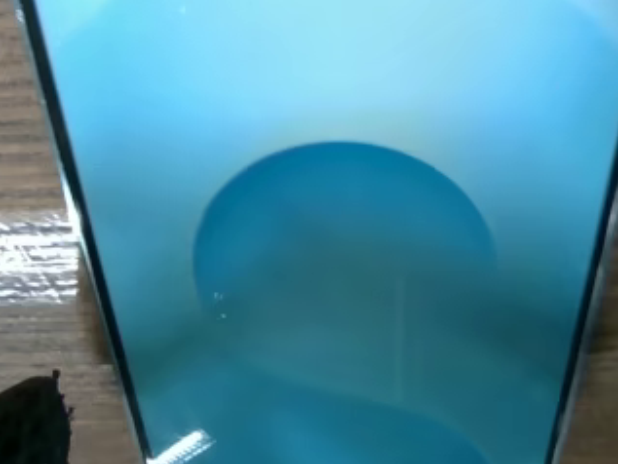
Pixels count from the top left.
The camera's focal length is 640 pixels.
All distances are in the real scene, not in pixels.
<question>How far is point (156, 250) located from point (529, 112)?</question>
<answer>2.1 inches or so.</answer>
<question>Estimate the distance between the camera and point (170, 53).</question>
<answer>Close to 3.0 inches.</answer>
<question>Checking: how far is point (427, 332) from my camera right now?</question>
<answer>Close to 3.8 inches.</answer>
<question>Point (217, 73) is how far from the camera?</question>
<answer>I'd estimate 3.0 inches.</answer>
